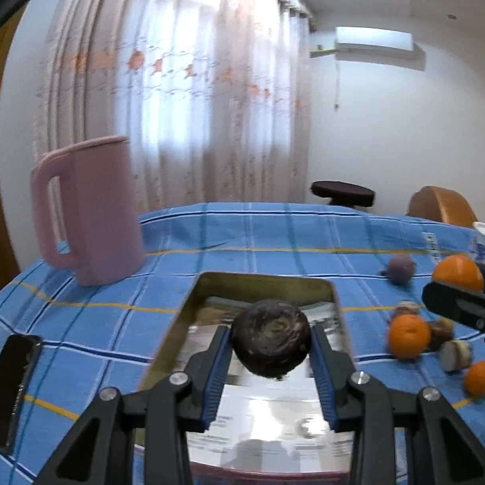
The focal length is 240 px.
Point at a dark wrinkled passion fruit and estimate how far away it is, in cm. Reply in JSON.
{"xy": [271, 341], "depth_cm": 10.6}
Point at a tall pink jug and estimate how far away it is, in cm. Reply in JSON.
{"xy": [91, 210], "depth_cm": 25.8}
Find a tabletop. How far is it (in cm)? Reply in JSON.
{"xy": [237, 238], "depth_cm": 41.7}
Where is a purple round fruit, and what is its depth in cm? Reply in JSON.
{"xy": [401, 269], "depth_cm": 32.2}
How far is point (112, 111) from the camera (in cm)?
64.8
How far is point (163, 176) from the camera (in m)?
1.080
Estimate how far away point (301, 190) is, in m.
2.465
